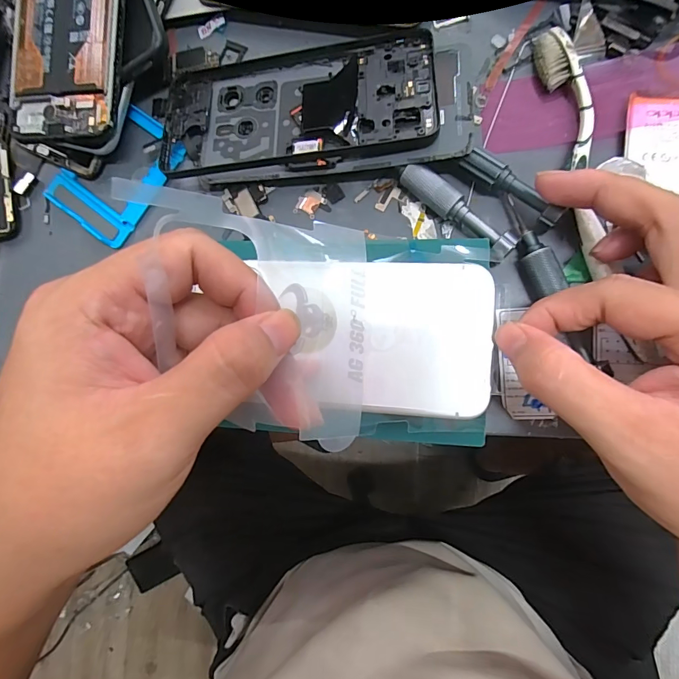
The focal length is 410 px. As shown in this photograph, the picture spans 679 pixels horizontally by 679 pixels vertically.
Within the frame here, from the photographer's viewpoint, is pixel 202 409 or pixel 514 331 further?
pixel 514 331

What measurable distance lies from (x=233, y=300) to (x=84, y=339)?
5.1 cm

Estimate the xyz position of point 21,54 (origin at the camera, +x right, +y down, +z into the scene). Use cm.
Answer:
(-19.3, -17.3, 25.1)

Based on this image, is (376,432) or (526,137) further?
(526,137)

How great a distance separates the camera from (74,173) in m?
0.277

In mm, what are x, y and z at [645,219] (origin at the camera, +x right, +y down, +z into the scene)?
(129, -51, 174)

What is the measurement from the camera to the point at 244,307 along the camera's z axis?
15.9cm

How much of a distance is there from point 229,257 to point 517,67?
20.4 centimetres

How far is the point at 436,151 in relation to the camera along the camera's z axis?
22.2cm

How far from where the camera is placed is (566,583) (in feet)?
1.332

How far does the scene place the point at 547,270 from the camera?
0.212m

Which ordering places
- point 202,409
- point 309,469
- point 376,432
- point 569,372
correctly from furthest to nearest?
point 309,469, point 376,432, point 569,372, point 202,409

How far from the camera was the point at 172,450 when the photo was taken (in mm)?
123

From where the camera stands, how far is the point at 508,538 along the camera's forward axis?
0.451 meters

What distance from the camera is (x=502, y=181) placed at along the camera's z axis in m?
0.218

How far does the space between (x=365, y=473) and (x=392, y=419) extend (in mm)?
777

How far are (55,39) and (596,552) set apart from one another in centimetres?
58.3

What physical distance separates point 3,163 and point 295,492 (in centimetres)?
42.0

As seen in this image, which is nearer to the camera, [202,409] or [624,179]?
[202,409]

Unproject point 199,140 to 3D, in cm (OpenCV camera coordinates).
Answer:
(-8.8, -12.4, 25.8)

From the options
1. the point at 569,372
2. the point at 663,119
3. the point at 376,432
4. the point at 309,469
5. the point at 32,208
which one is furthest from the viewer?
the point at 309,469

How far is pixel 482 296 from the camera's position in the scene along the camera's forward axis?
0.668 ft

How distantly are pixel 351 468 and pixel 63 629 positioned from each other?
0.846m
